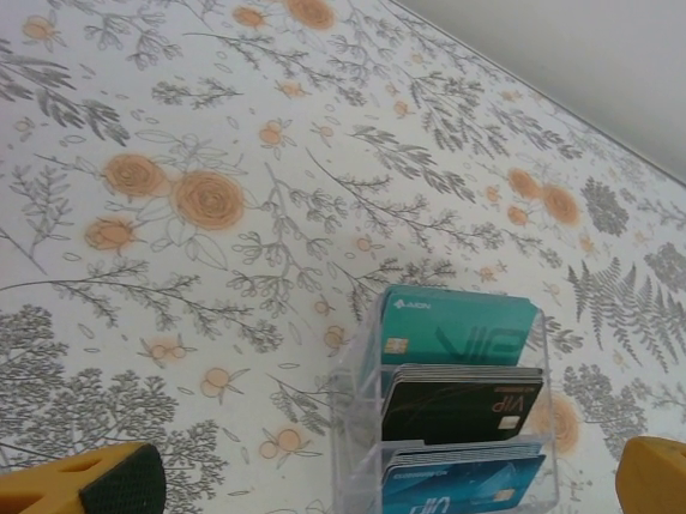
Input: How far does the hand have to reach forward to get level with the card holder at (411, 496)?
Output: 8.5 centimeters.
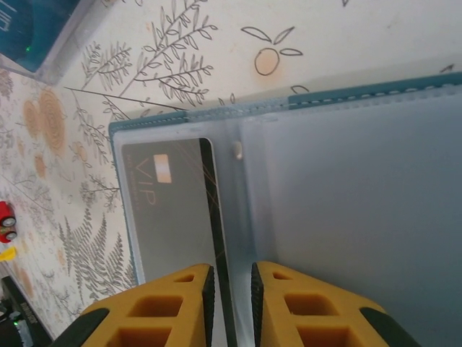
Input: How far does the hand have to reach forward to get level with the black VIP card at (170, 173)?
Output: 3.5 centimeters.
